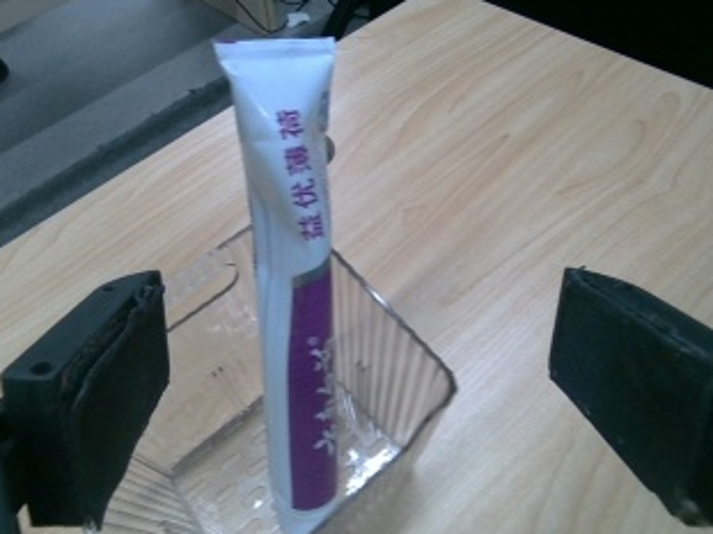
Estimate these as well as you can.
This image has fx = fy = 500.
### Find the distance between the tube located at (x=287, y=278) and the camera.
~15.9 centimeters

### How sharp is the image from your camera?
It is somewhat soft and grainy, though the larger printed characters can still be made out.

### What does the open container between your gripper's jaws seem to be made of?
It seems to be made of clear, transparent plastic.

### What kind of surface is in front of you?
A light wood-grain tabletop

### If I drew a straight line from the tube located at (x=287, y=278) to the spot located at (x=395, y=390), how long would it be?
~7.6 centimeters

